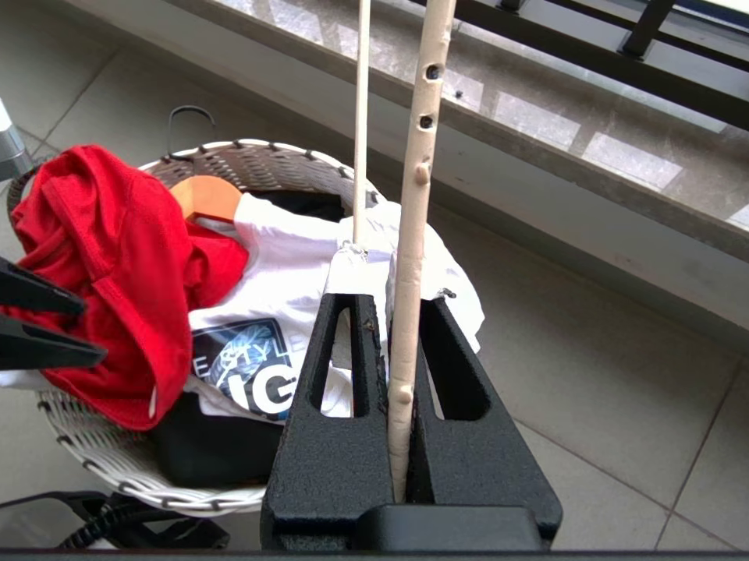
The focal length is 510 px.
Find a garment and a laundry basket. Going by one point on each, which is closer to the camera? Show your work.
Garment: at (150, 267), depth ≈ 40.4 cm
Laundry basket: at (258, 164), depth ≈ 52.5 cm
Comparison: 40.4 < 52.5
Closer to the camera: garment
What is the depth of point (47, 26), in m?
1.054
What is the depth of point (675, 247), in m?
0.566
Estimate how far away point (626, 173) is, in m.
0.502
